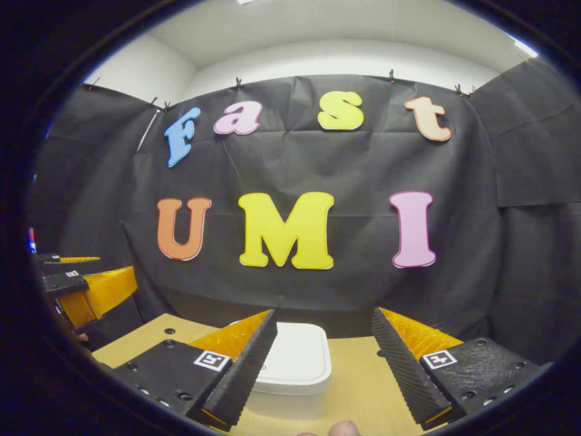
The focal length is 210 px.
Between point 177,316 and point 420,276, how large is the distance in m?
1.08

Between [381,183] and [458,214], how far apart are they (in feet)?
1.09

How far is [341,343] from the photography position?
60.0 cm

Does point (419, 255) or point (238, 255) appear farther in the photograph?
point (238, 255)

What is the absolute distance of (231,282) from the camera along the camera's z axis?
0.71 meters

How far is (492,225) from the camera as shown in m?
0.48

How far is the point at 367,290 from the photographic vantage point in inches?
23.97

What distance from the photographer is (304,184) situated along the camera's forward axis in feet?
2.32

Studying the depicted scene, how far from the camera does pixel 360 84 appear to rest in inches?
27.88

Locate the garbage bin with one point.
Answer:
(296, 368)

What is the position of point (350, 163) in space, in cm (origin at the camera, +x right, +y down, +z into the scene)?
(21.3, -23.0, 69.3)

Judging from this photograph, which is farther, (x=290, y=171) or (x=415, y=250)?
(x=290, y=171)

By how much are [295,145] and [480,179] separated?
0.78 m

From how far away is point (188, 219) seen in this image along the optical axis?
0.77 meters

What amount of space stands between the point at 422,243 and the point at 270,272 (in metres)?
0.55

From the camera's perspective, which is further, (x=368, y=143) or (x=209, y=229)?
(x=209, y=229)

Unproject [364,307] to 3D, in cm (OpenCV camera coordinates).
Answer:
(25.0, 36.2, 60.7)

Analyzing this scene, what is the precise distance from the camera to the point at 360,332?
24.30 inches
